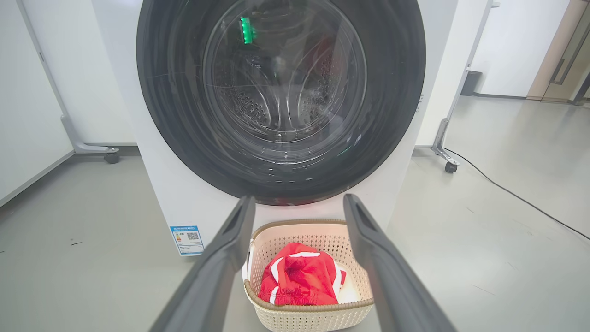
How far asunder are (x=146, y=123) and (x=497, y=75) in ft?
12.362

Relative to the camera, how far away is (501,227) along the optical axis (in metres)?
0.770

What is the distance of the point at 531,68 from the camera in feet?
8.725

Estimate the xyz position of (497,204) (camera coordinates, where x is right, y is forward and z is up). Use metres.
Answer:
(0.813, 0.882, -0.162)

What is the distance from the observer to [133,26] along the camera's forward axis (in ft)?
1.079

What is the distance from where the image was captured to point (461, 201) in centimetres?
89.2

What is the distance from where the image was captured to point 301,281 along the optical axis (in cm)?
46.0

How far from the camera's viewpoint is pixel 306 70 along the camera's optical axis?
427 mm

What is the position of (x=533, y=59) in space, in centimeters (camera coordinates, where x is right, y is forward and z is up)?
(293.9, 260.1, 129.4)

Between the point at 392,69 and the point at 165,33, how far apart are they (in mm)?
365

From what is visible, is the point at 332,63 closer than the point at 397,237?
Yes

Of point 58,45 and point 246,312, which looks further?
point 58,45

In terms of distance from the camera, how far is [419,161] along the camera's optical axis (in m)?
1.176

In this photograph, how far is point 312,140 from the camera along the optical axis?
0.488 meters

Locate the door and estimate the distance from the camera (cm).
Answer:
[281, 101], 45.3 cm

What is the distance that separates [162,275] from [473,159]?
150.9cm

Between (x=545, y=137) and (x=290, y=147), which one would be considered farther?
(x=545, y=137)

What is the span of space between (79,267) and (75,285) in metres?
0.057
